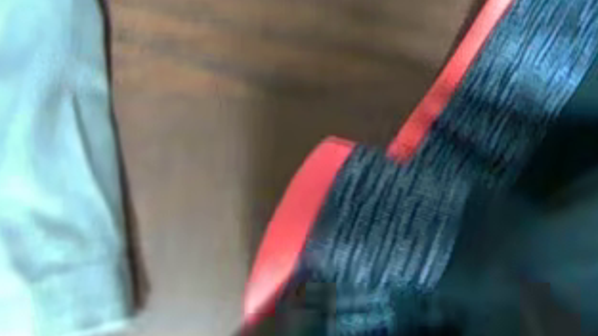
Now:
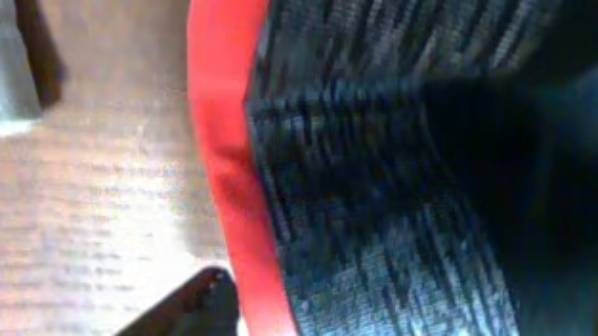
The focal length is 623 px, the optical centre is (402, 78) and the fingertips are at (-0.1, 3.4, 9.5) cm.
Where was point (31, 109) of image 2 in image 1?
[130, 312]
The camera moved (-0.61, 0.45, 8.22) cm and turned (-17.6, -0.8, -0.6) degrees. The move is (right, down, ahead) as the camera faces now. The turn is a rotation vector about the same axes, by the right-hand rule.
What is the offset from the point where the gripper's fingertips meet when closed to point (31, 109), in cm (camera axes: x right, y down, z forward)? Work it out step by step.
In image 1: (130, 312)
Lens distortion: small
Corrected for the turn = (130, 312) rotated by (17.6, 0.8, 0.6) degrees = (155, 107)
Shift in x = 155 - 31 = 124 px
Pixels from centre = 155 - 402 = -247 px
Depth = (focal length * move right - pixels from centre * move ahead) / shift = (623 * (-0.61) - (-247) * 8.22) / 124 = (-380.03 - (-2030.34)) / 124 = 1650.31 / 124 = 13.3 cm
Right of the camera = (x - centre x) * depth / focal length = (31 - 402) * 13.3 / 623 = -7.9 cm
Down from the camera = (y - centre y) * depth / focal length = (109 - 78) * 13.3 / 623 = 0.7 cm
Offset = (right, down, depth) - fingertips = (-7.9, 0.7, 13.3) - (-0.1, 3.4, 9.5) = (-7.8, -2.7, 3.8) cm
If I closed now, would that point be between the fingertips? no
